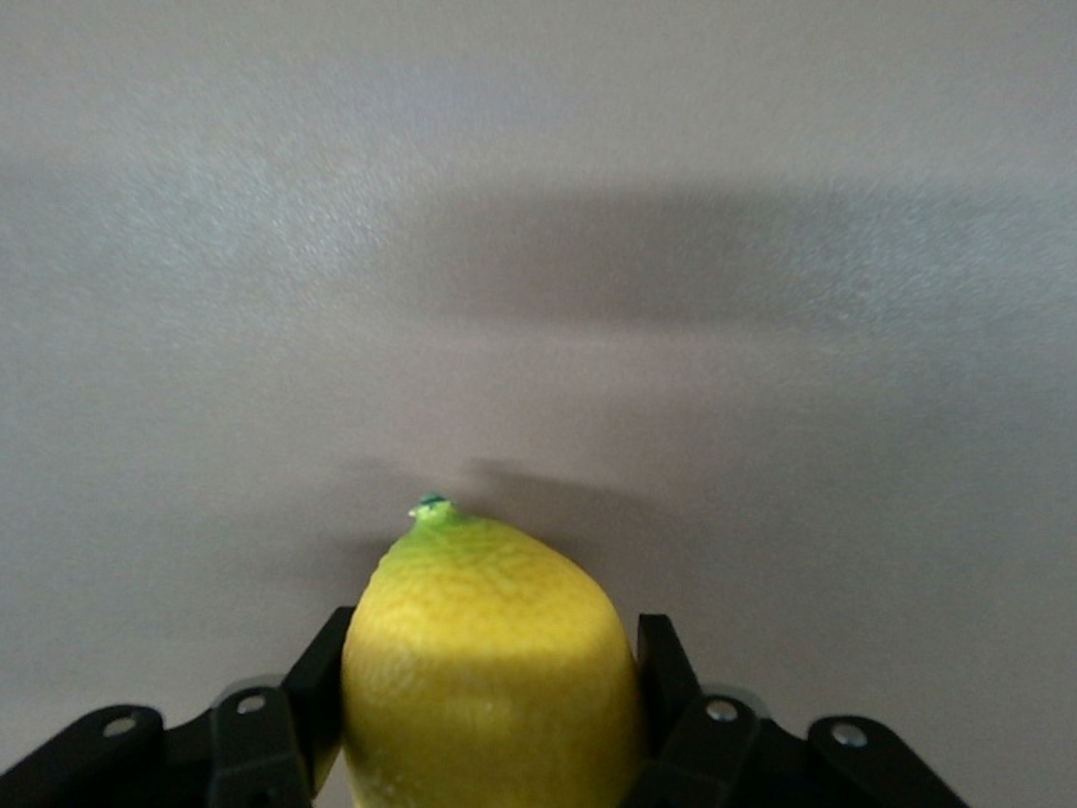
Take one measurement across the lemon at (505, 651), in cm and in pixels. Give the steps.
Actual span ≈ 5.7 cm
Edges: (344, 651), (630, 651)
Span in the image = 630 - 344 = 286 px
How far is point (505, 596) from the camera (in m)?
0.13
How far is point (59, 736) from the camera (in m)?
0.10
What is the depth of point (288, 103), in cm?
14.6
